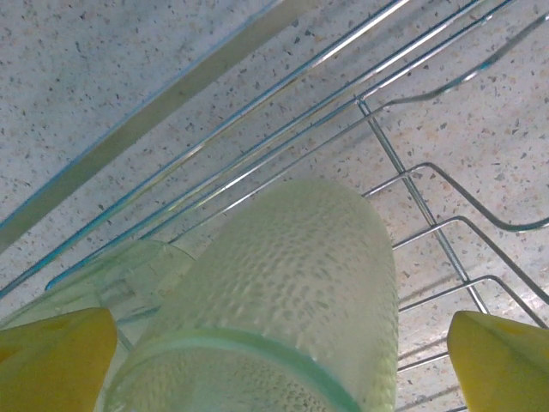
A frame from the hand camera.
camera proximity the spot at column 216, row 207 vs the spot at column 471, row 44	the spot at column 471, row 44
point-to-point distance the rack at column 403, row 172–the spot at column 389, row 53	6.2 cm
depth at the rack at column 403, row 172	18.0 cm
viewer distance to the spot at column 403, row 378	20.0 cm
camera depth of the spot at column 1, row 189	24.3 cm
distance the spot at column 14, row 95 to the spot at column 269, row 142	18.3 cm
